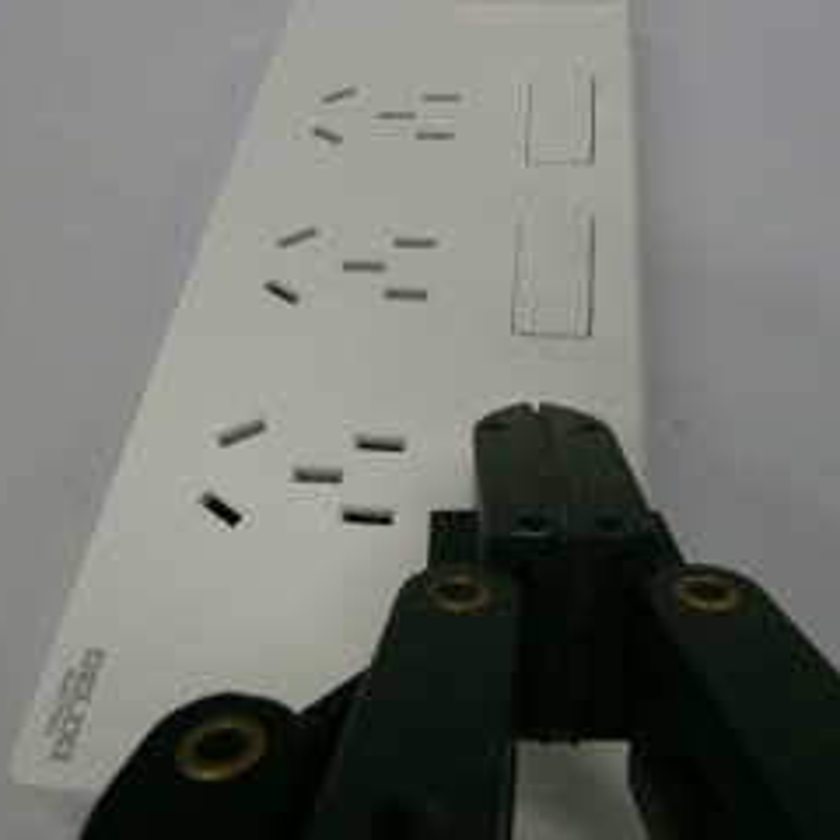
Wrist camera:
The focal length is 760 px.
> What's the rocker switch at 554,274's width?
about 1.4 cm
